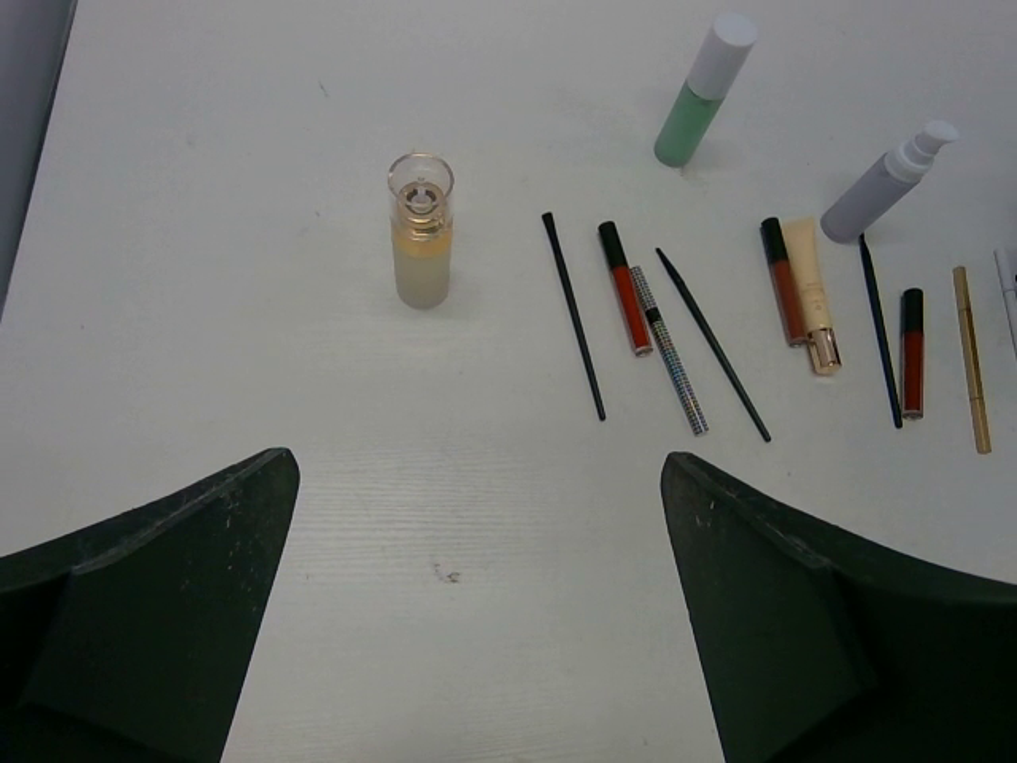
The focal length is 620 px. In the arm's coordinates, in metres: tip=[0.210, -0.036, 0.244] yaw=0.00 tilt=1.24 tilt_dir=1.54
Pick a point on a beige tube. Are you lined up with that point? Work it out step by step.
Beige tube: pixel (800, 231)
Going straight down, the gripper lands at: (447, 558)
Error right in the image: about 0.258 m
Error up in the image: about 0.245 m
Image right, in the arm's axes = (cos(yaw), sin(yaw)) = (cos(0.00), sin(0.00)) = (1.000, 0.000)
Image up, in the arm's axes = (-sin(yaw), cos(yaw)) = (0.000, 1.000)
Move = error right * image right + error up * image up = 0.258 * (1.000, 0.000) + 0.245 * (0.000, 1.000) = (0.258, 0.245) m
Target = tip + move = (0.210, -0.036) + (0.258, 0.245) = (0.468, 0.209) m
Distance to move = sqrt(0.258^2 + 0.245^2) = 0.356 m
Lined up (within 0.02 m)? 0.356 >= 0.02, so no
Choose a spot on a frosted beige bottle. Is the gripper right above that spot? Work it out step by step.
Frosted beige bottle: pixel (421, 182)
Going straight down, the gripper lands at: (447, 558)
Error right in the image: about -0.024 m
Error up in the image: about 0.180 m
Image right, in the arm's axes = (cos(yaw), sin(yaw)) = (cos(0.00), sin(0.00)) = (1.000, 0.000)
Image up, in the arm's axes = (-sin(yaw), cos(yaw)) = (0.000, 1.000)
Move = error right * image right + error up * image up = -0.024 * (1.000, 0.000) + 0.180 * (0.000, 1.000) = (-0.024, 0.180) m
Target = tip + move = (0.210, -0.036) + (-0.024, 0.180) = (0.186, 0.144) m
Distance to move = sqrt((-0.024)^2 + 0.180^2) = 0.182 m
Lined up (within 0.02 m)? 0.182 >= 0.02, so no
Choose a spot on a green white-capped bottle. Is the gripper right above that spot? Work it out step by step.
Green white-capped bottle: pixel (733, 35)
Going straight down, the gripper lands at: (447, 558)
Error right in the image: about 0.162 m
Error up in the image: about 0.309 m
Image right, in the arm's axes = (cos(yaw), sin(yaw)) = (cos(0.00), sin(0.00)) = (1.000, 0.000)
Image up, in the arm's axes = (-sin(yaw), cos(yaw)) = (0.000, 1.000)
Move = error right * image right + error up * image up = 0.162 * (1.000, 0.000) + 0.309 * (0.000, 1.000) = (0.162, 0.309) m
Target = tip + move = (0.210, -0.036) + (0.162, 0.309) = (0.372, 0.273) m
Distance to move = sqrt(0.162^2 + 0.309^2) = 0.349 m
Lined up (within 0.02 m)? 0.349 >= 0.02, so no
